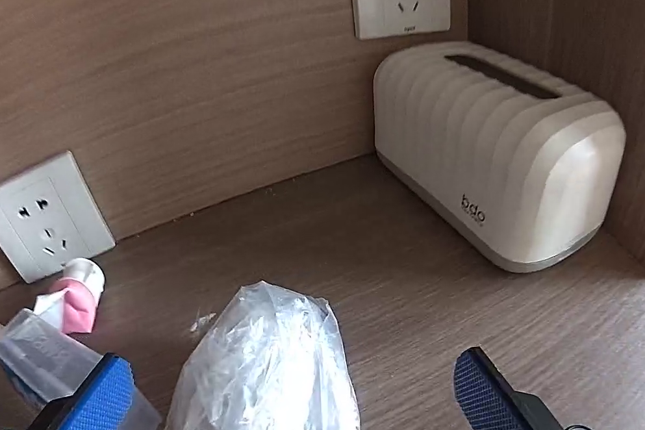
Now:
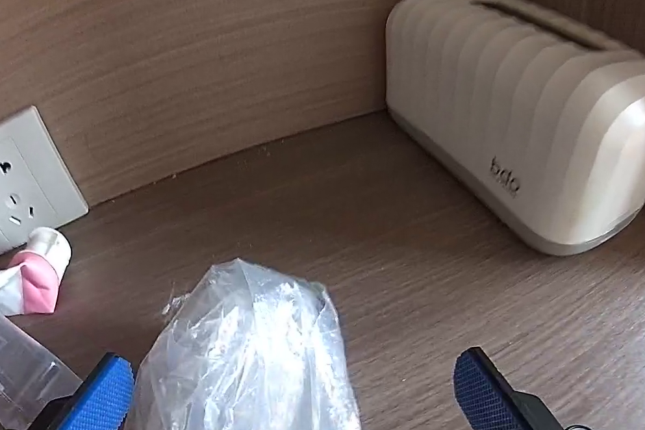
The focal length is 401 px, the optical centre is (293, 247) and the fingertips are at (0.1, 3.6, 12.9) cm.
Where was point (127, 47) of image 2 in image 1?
[153, 102]
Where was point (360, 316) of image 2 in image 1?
[357, 327]
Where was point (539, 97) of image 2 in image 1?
[498, 139]
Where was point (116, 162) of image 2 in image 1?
[142, 202]
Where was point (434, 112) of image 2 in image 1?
[415, 155]
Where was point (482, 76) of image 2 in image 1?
[453, 123]
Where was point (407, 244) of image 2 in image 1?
[395, 267]
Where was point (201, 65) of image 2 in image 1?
[217, 118]
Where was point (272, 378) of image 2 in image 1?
[290, 369]
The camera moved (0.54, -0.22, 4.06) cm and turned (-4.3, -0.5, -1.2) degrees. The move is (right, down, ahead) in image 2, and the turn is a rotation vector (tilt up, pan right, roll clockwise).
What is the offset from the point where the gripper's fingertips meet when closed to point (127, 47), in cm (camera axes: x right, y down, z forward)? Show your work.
Same point in image 1: (153, 102)
Lens distortion: too large to triangulate
Depth by eye ≈ 18.9 cm
Right of the camera ≈ -9.2 cm
Down from the camera ≈ -11.1 cm
Offset = (right, down, depth) - fingertips = (-9.2, -11.1, 18.9) - (0.1, 3.6, 12.9) = (-9.3, -14.7, 6.0) cm
If I closed now, would that point be between the fingertips? no
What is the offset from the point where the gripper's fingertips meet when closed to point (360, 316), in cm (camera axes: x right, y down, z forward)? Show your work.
Same point in image 1: (357, 327)
Lens distortion: too large to triangulate
Depth by eye ≈ 16.6 cm
Right of the camera = (x - centre x) * depth / focal length = (360 - 293) * 16.6 / 401 = 2.8 cm
Down from the camera = (y - centre y) * depth / focal length = (316 - 247) * 16.6 / 401 = 2.9 cm
Offset = (right, down, depth) - fingertips = (2.8, 2.9, 16.6) - (0.1, 3.6, 12.9) = (2.7, -0.7, 3.7) cm
If I closed now, would that point be between the fingertips? no
